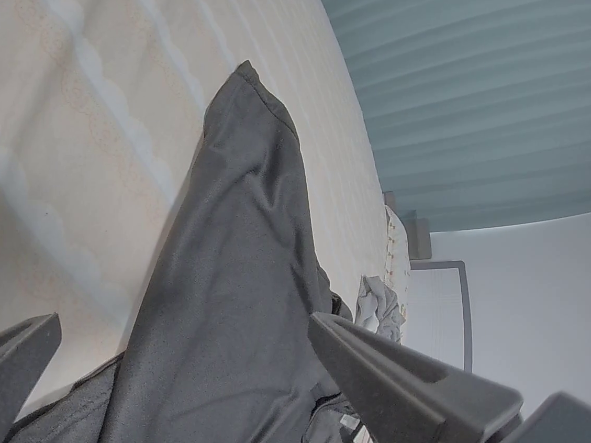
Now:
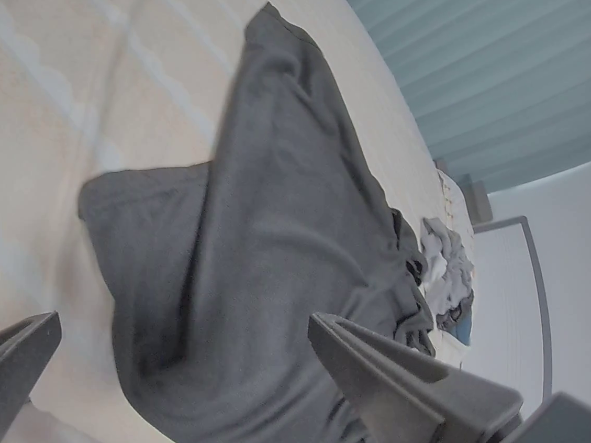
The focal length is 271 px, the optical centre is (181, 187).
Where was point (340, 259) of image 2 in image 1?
[264, 386]
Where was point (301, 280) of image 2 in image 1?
[214, 430]
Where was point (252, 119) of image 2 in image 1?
[186, 278]
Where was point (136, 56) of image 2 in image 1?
[18, 219]
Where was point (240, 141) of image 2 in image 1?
[162, 322]
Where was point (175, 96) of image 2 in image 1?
[76, 273]
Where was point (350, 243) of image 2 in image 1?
[280, 361]
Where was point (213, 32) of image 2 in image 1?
[157, 128]
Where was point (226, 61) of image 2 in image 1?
[168, 179]
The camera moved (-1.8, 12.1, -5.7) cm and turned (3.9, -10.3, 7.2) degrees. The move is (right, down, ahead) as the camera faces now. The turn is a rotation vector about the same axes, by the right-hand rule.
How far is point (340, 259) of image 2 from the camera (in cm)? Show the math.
In image 1: (264, 386)
Lens distortion: too large to triangulate
Depth ≈ 24.6 cm
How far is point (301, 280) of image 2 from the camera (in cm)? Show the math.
In image 1: (214, 430)
Lens distortion: too large to triangulate
Depth ≈ 20.4 cm
